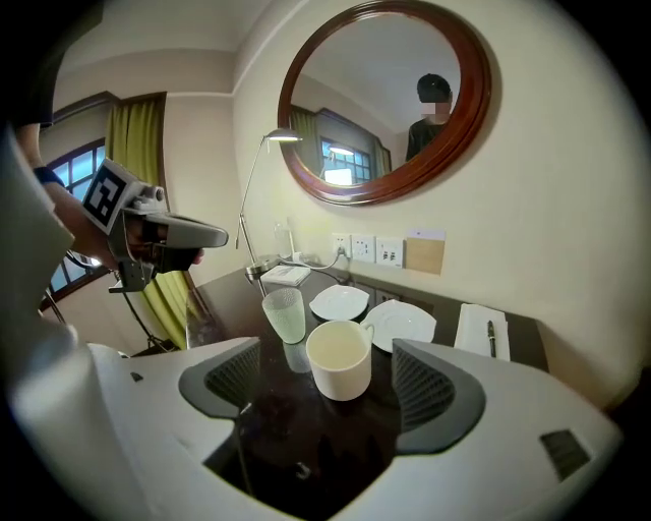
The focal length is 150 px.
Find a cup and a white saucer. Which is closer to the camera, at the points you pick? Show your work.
Cup: at (292, 330), depth ≈ 27.5 cm
White saucer: at (338, 302), depth ≈ 39.3 cm
Comparison: 27.5 < 39.3
Closer: cup
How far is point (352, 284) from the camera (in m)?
0.497
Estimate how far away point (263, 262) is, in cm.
72.6
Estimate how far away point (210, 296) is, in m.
0.509
